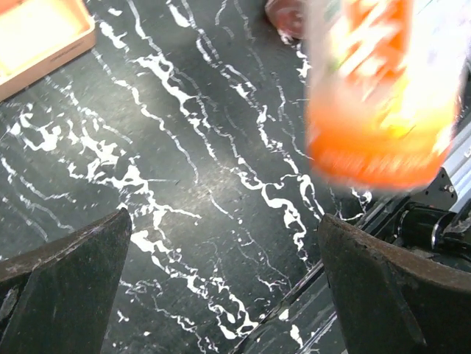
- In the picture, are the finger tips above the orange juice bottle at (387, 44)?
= no
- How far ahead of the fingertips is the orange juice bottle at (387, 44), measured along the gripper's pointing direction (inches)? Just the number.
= 1.4
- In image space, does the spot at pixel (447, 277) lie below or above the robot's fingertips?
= below
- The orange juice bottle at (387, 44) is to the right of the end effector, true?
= yes
